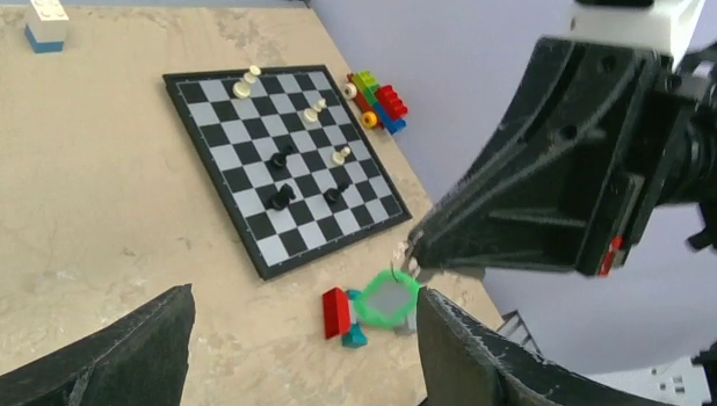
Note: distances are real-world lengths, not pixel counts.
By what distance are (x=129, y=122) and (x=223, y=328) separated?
0.956ft

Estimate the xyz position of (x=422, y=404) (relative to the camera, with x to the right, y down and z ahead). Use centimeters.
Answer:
(9.0, 28.4, 70.1)

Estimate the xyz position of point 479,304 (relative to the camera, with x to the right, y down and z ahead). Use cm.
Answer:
(21.2, 17.9, 88.5)

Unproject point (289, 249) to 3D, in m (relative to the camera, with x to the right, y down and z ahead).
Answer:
(-0.093, 0.063, 0.662)

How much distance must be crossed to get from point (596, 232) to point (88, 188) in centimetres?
53.2

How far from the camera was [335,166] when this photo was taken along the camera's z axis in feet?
2.596

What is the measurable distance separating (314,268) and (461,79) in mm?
421

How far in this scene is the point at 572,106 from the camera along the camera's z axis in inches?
8.43

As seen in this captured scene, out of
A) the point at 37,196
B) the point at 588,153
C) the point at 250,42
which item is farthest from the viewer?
the point at 250,42

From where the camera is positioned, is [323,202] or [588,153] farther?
[323,202]

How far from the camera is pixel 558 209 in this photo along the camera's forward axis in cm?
23.3

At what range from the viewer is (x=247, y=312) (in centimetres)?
60.5

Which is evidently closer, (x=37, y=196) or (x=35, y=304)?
(x=35, y=304)

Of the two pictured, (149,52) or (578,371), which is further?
(578,371)

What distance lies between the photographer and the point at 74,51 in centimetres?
62.7

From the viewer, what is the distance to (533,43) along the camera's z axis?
780 millimetres

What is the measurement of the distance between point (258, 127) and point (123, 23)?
0.782 feet

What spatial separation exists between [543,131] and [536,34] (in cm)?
63.0

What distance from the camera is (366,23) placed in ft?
3.167

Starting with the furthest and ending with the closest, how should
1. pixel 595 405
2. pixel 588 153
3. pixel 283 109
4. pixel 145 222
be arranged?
pixel 283 109 → pixel 145 222 → pixel 588 153 → pixel 595 405

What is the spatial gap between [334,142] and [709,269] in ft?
1.861

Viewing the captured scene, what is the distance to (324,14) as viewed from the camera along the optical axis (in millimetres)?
1026

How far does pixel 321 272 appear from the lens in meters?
0.704
